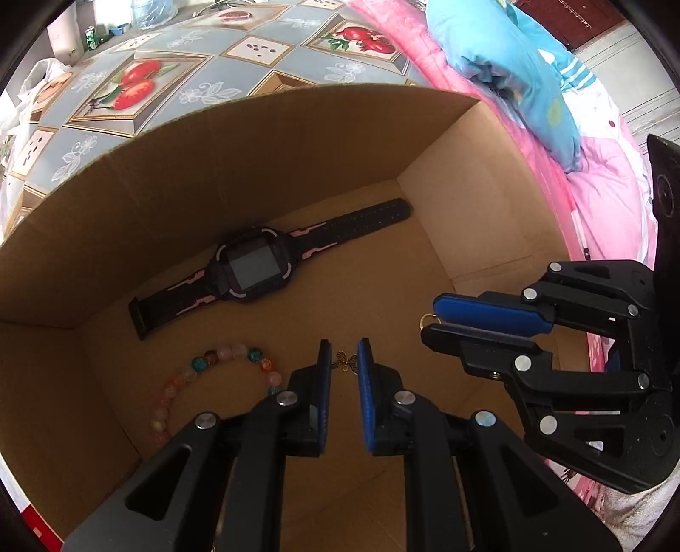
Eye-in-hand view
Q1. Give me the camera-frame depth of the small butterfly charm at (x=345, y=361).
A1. 17.5 cm

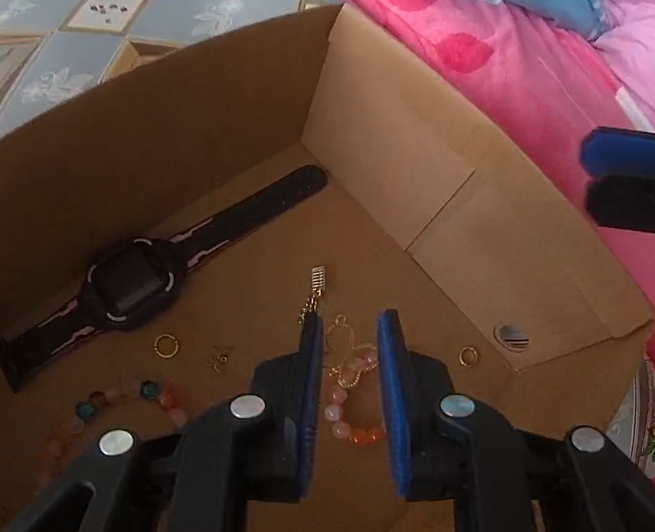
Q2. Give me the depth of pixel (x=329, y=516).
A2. 19.3 cm

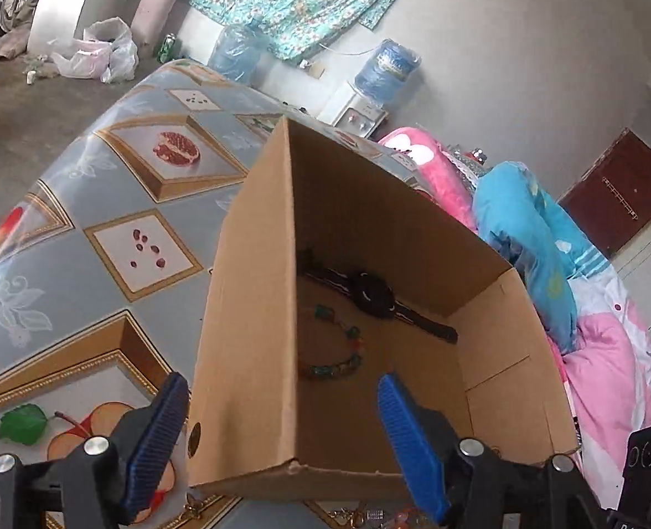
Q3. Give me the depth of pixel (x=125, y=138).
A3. 27.6 cm

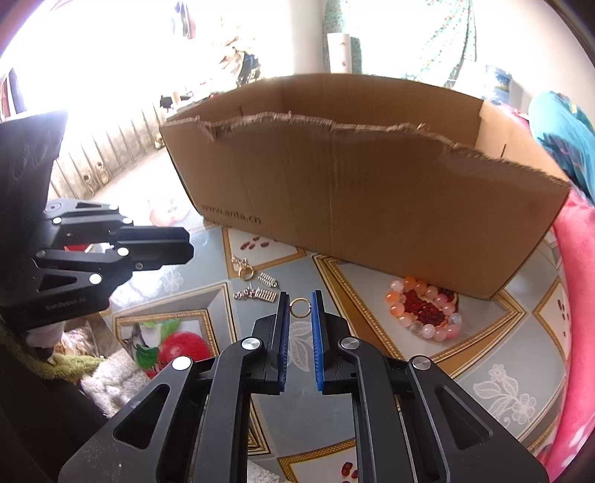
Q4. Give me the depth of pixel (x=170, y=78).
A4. 160.0 cm

